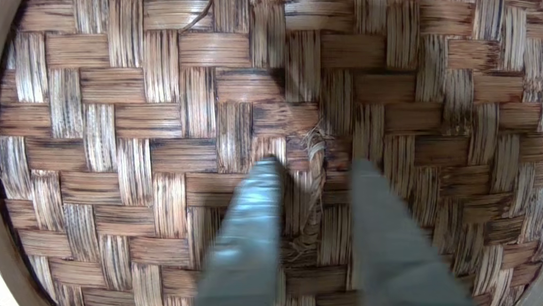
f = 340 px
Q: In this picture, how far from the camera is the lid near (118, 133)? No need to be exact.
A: 5 inches
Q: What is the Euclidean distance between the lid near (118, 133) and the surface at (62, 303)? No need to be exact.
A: 3 inches
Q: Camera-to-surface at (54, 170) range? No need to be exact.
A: 5 inches
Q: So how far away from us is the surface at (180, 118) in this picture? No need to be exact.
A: 5 inches
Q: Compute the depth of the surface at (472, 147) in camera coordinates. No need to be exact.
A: 5 inches
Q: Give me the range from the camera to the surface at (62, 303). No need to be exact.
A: 6 inches
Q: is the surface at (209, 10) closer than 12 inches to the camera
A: yes
